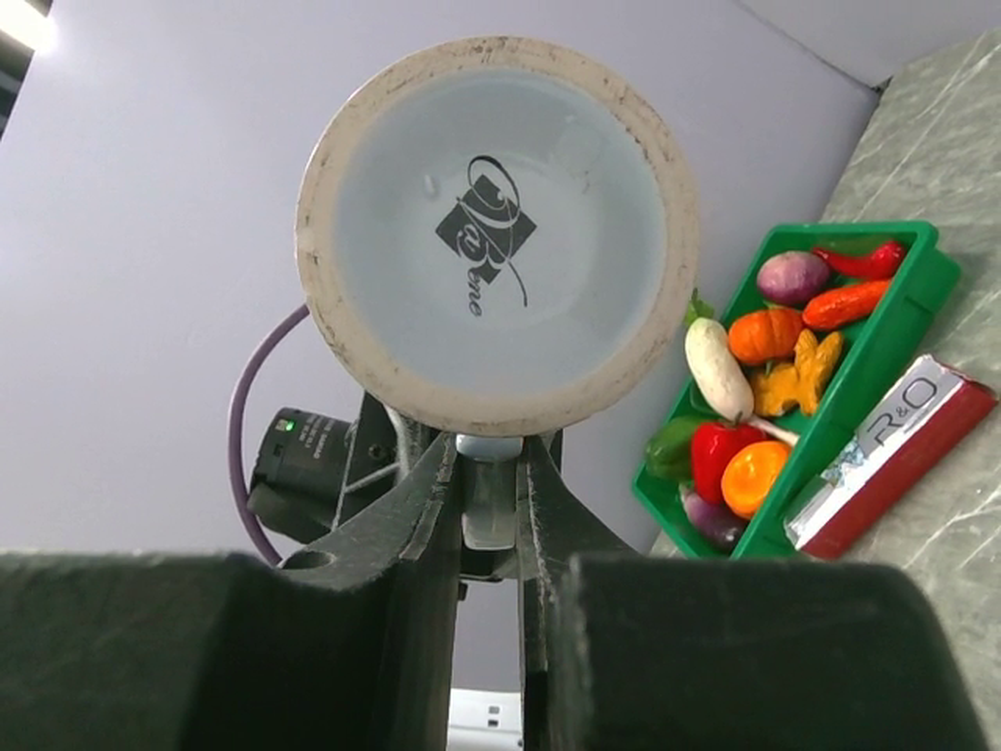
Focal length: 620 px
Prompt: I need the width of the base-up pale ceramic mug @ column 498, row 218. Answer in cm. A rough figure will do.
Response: 7 cm

